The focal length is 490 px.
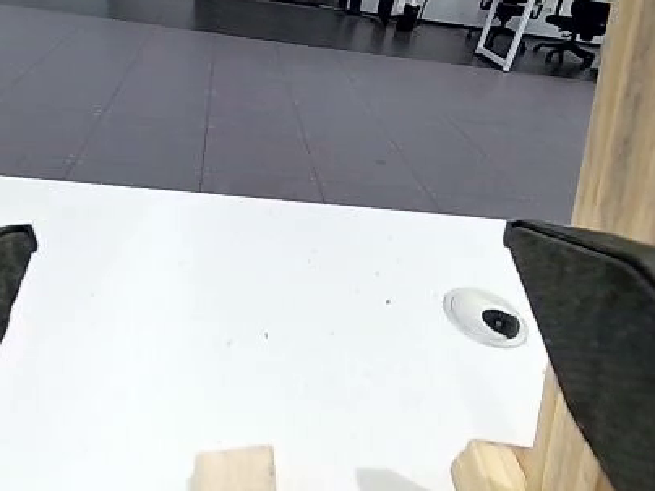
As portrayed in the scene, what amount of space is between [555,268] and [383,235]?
1.217 ft

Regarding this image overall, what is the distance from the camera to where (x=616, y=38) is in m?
0.15

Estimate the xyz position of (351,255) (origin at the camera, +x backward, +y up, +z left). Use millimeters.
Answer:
(-420, -8, -20)

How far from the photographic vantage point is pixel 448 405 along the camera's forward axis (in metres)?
0.31

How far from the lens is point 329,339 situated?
33.7 cm

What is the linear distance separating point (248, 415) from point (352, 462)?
0.200 ft

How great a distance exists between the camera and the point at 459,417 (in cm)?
30.2

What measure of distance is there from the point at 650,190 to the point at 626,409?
10.5 cm

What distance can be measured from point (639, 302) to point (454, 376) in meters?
0.28

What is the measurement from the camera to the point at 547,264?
86mm

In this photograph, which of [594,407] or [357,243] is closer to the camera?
[594,407]

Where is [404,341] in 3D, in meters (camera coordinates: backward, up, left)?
(-0.349, -0.067, -0.054)

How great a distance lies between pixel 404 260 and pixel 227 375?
0.20m

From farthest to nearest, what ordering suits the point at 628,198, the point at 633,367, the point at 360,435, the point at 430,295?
the point at 430,295, the point at 360,435, the point at 628,198, the point at 633,367

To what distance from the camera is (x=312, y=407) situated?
287 millimetres

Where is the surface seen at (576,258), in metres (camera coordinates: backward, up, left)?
(-0.078, -0.002, -0.038)

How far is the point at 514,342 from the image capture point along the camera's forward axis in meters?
0.36

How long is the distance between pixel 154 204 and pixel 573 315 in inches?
15.80

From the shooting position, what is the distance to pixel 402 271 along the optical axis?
16.46 inches

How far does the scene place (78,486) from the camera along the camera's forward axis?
0.725 ft

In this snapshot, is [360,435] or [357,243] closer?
[360,435]

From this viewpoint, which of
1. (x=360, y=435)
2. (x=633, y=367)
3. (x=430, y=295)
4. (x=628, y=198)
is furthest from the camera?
(x=430, y=295)

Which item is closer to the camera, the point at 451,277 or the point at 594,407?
the point at 594,407
